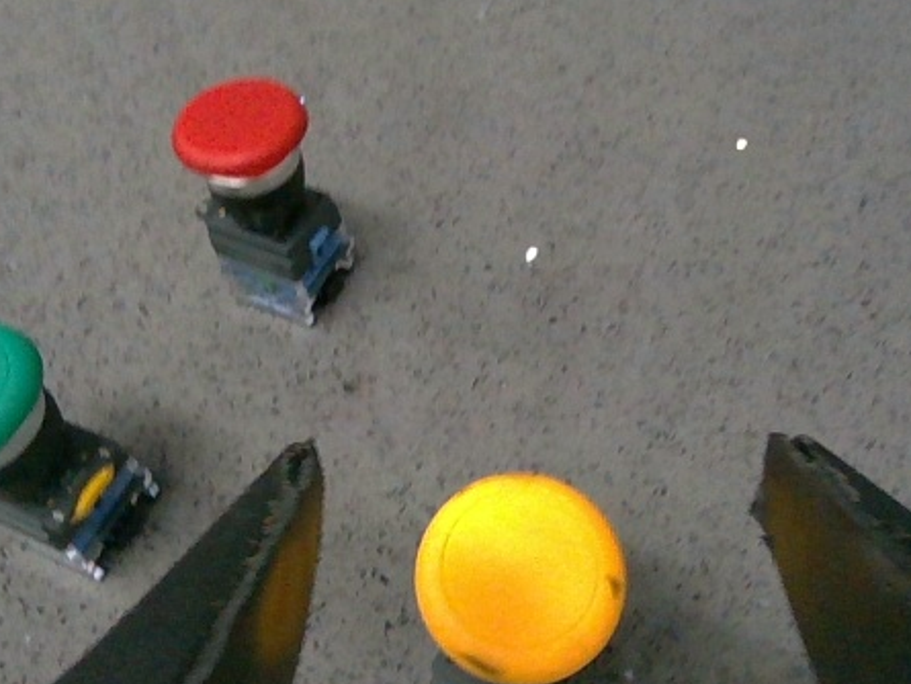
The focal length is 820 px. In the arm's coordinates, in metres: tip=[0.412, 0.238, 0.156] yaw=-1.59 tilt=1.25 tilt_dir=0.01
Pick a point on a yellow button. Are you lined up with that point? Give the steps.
Yellow button: at (521, 580)
Going straight down, the gripper lands at: (516, 622)
Gap right in the image: about 0.002 m
Gap up in the image: about 0.007 m
Image right, in the arm's axes = (cos(yaw), sin(yaw)) = (cos(-1.59), sin(-1.59)) = (-0.019, -1.000)
Image up, in the arm's axes = (-sin(yaw), cos(yaw)) = (1.000, -0.019)
Move = gap right * image right + gap up * image up = 0.002 * (-0.019, -1.000) + 0.007 * (1.000, -0.019) = (0.007, -0.002) m
Target = tip + move = (0.412, 0.238) + (0.007, -0.002) = (0.419, 0.236) m
Length of the move = sqrt(0.007^2 + (-0.002)^2) = 0.007 m
Lined up (within 0.02 m)? 0.007 < 0.02, so yes
